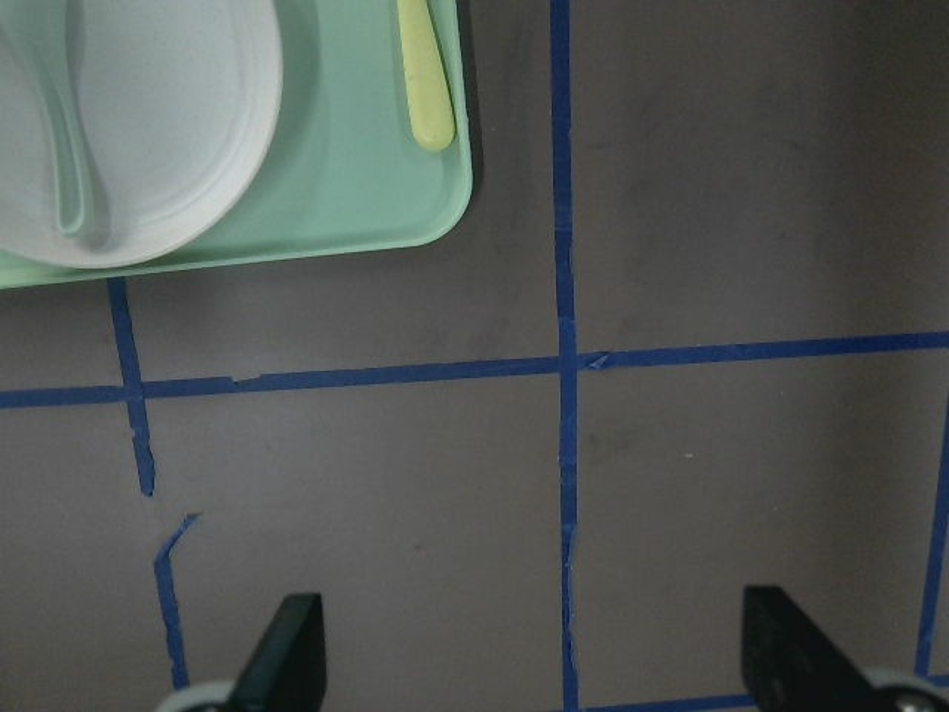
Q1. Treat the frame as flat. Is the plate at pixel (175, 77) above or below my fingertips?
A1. above

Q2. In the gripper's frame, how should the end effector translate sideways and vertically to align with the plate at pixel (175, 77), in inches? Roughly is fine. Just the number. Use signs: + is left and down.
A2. [+6, -7]

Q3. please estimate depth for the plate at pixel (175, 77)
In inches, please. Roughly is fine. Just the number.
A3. 14

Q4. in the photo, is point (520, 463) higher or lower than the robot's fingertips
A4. higher

